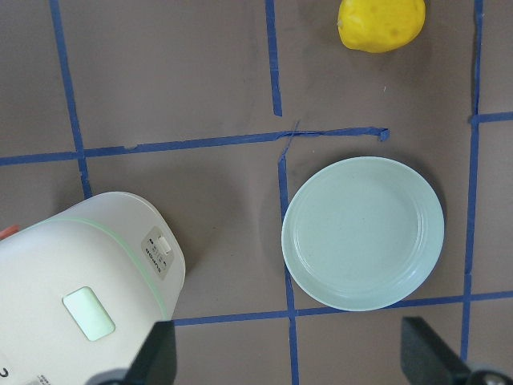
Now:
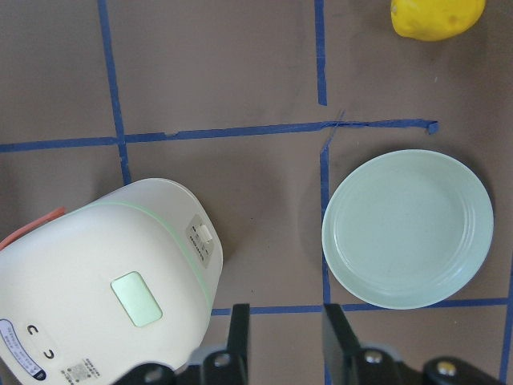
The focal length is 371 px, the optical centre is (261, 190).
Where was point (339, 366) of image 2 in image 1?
on the gripper
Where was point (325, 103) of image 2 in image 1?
[280, 114]
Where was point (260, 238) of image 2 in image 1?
[222, 247]
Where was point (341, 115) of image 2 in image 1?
[296, 125]
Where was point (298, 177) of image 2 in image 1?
[257, 186]
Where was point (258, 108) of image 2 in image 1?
[215, 120]
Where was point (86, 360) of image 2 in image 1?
[42, 377]
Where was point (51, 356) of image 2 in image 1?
[5, 374]
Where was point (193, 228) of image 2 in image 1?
[150, 241]
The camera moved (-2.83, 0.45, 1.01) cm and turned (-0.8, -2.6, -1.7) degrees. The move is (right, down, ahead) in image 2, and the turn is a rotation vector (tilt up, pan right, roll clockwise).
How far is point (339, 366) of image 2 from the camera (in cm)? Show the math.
In image 1: it moves with the camera, so can't triangulate
Estimated depth: about 12.5 cm
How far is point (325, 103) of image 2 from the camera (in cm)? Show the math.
In image 1: (280, 114)
Lens distortion: small
Without the rotation = (280, 114) rotated by (0.8, 2.6, 1.7) degrees = (299, 109)
Parallax in x = 299 - 325 = -26 px
Pixels from centre = 299 - 261 = 38 px
Depth = (focal length * move right - pixels from centre * move ahead) / parallax = (371 * (-2.83) - 38 * 1.01) / (-26) = (-1049.93 - 38.38) / (-26) = -1088.31 / (-26) = 41.9 cm
